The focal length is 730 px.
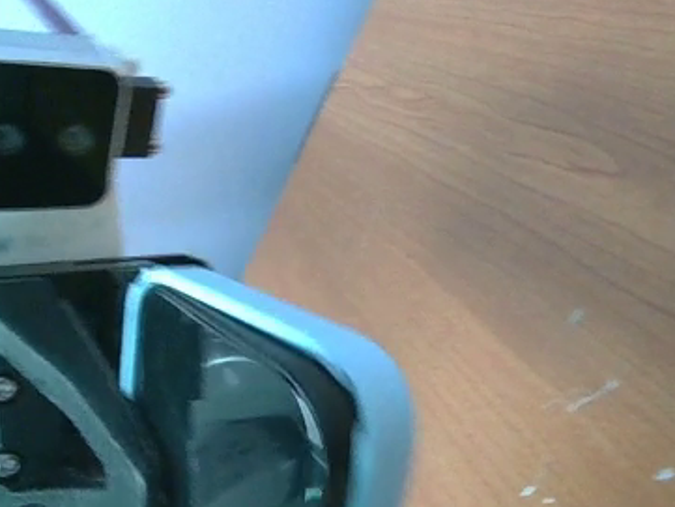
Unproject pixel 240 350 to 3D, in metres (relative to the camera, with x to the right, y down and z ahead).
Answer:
(-0.015, 0.015, 0.113)

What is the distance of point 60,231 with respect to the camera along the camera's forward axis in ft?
0.674

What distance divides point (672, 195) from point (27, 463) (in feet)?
0.698

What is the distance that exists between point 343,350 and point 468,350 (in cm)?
21.3

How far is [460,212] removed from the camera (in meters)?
0.350

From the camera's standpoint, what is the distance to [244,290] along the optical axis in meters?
0.129

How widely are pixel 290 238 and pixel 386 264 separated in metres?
0.147

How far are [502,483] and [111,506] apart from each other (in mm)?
162

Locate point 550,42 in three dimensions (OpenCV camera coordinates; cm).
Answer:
(9.5, -9.4, 33.5)

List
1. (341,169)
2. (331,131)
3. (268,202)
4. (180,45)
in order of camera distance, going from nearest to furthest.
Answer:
(341,169), (331,131), (180,45), (268,202)

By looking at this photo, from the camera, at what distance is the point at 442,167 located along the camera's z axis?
37.9cm

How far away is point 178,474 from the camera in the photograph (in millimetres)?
139

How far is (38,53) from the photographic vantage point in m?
0.178

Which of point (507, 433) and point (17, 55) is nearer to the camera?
point (17, 55)

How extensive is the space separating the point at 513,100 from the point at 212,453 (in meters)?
0.263

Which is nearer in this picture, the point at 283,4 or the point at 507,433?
the point at 507,433

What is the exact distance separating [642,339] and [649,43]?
4.53 inches

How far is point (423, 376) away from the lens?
0.330 m

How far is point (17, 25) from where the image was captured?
1.804 feet

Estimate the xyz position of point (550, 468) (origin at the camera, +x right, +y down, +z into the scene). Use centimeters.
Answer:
(7.2, 7.3, 24.9)

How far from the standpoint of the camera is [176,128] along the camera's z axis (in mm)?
616

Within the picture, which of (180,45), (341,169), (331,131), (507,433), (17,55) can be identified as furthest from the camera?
(180,45)

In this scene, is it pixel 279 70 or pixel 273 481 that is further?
pixel 279 70
